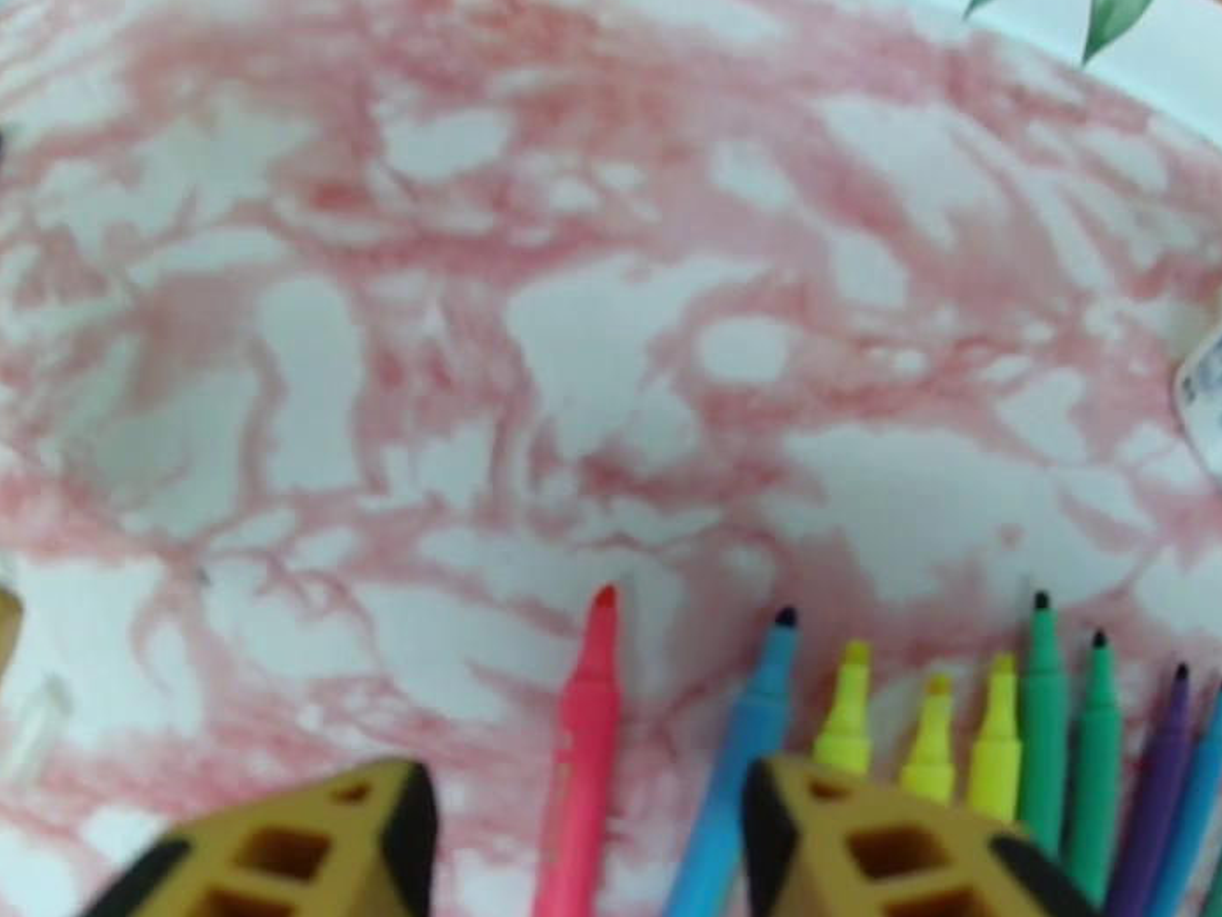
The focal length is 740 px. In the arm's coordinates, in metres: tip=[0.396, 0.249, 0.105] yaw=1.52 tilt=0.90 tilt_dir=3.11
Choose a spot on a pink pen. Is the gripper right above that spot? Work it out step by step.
Pink pen: at (578, 778)
Where the gripper would land: (611, 780)
Error right in the picture ~ -0.008 m
Error up in the picture ~ 0.001 m
Picture right, in the arm's axes = (cos(yaw), sin(yaw)) = (cos(1.52), sin(1.52)) = (0.051, 0.999)
Picture up, in the arm's axes = (-sin(yaw), cos(yaw)) = (-0.999, 0.051)
Move = error right * picture right + error up * picture up = -0.008 * (0.051, 0.999) + 0.001 * (-0.999, 0.051) = (-0.001, -0.008) m
Target = tip + move = (0.396, 0.249) + (-0.001, -0.008) = (0.395, 0.241) m
Length of the move = sqrt((-0.001)**2 + (-0.008)**2) = 0.008 m
Lined up (within 0.02 m)? 0.008 < 0.02, so yes
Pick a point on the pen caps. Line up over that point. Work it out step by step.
Pen caps: at (595, 629)
Where the gripper would land: (611, 780)
Error right in the picture ~ -0.004 m
Error up in the picture ~ 0.040 m
Picture right, in the arm's axes = (cos(yaw), sin(yaw)) = (cos(1.52), sin(1.52)) = (0.051, 0.999)
Picture up, in the arm's axes = (-sin(yaw), cos(yaw)) = (-0.999, 0.051)
Move = error right * picture right + error up * picture up = -0.004 * (0.051, 0.999) + 0.040 * (-0.999, 0.051) = (-0.040, -0.002) m
Target = tip + move = (0.396, 0.249) + (-0.040, -0.002) = (0.356, 0.247) m
Length of the move = sqrt((-0.040)**2 + (-0.002)**2) = 0.040 m
Lined up to begin with (within 0.02 m)? 0.040 >= 0.02, so no
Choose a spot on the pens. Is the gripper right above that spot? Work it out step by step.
Pens: at (988, 742)
Where the gripper would land: (611, 780)
Error right in the picture ~ 0.105 m
Error up in the picture ~ 0.000 m
Picture right, in the arm's axes = (cos(yaw), sin(yaw)) = (cos(1.52), sin(1.52)) = (0.051, 0.999)
Picture up, in the arm's axes = (-sin(yaw), cos(yaw)) = (-0.999, 0.051)
Move = error right * picture right + error up * picture up = 0.105 * (0.051, 0.999) + 0.000 * (-0.999, 0.051) = (0.005, 0.105) m
Target = tip + move = (0.396, 0.249) + (0.005, 0.105) = (0.401, 0.354) m
Length of the move = sqrt(0.005**2 + 0.105**2) = 0.105 m
Lined up (within 0.02 m)? 0.105 >= 0.02, so no
